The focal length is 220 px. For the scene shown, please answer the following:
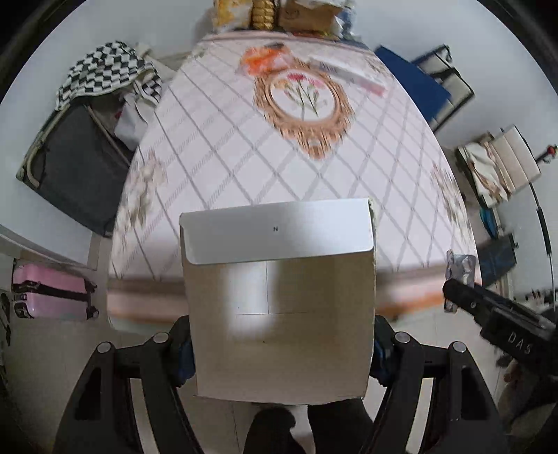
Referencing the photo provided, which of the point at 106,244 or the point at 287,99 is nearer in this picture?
the point at 287,99

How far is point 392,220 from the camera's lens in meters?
0.334

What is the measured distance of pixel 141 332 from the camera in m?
0.248

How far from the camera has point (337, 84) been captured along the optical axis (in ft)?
1.471

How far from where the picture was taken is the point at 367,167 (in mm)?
363

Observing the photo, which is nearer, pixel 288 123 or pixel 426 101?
pixel 288 123

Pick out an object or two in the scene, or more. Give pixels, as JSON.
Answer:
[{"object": "opened cardboard medicine box", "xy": [279, 301]}]

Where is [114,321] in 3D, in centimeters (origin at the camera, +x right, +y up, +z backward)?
(-26.1, -13.1, -24.1)

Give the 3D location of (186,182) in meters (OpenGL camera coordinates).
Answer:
(-0.156, 0.090, -0.318)

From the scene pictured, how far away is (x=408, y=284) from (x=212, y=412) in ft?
3.444

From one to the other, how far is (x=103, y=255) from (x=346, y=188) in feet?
4.207

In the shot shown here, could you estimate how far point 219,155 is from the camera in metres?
0.339

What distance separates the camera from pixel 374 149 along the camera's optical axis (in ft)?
1.252

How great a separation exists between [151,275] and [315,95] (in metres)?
0.493

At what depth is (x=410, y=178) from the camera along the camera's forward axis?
371 millimetres

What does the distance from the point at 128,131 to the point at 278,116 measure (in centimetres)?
80.6

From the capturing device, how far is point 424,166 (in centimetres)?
39.1

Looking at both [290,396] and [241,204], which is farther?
[241,204]
